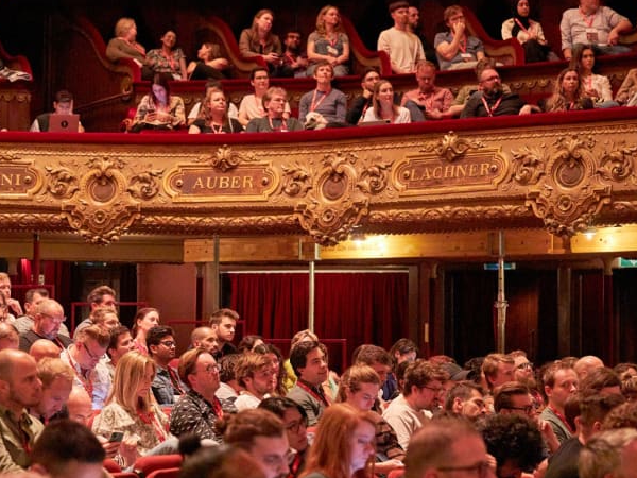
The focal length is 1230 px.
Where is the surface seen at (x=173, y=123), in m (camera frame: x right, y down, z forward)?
(-1.25, -0.99, 10.62)

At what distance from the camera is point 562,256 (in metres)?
11.0

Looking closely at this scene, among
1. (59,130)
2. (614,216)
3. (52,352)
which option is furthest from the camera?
(59,130)

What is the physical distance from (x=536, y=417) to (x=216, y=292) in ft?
19.4

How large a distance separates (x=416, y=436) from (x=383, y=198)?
19.3 ft

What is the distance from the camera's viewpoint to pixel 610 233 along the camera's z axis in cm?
1042

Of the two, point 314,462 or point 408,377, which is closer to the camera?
point 314,462

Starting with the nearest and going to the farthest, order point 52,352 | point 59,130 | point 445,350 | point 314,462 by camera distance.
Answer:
1. point 314,462
2. point 52,352
3. point 59,130
4. point 445,350

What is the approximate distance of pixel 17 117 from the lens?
12379 millimetres

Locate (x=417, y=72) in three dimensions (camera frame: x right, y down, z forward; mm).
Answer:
(850, -1424, 10571)

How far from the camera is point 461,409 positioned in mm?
5735

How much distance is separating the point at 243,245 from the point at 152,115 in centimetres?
166

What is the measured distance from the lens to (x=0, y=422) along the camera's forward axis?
14.6 feet

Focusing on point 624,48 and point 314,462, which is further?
point 624,48

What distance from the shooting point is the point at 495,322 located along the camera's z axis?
475 inches

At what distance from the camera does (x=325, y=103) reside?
1057cm

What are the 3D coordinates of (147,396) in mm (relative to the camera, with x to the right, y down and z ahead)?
(-762, 701, 5473)

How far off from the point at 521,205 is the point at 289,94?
363cm

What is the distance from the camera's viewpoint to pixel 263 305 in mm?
12745

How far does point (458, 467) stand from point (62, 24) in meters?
11.5

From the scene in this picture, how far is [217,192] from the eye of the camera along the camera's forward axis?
9.77 metres

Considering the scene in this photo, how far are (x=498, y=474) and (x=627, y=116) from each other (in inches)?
173

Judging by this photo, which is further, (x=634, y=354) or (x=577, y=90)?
(x=634, y=354)
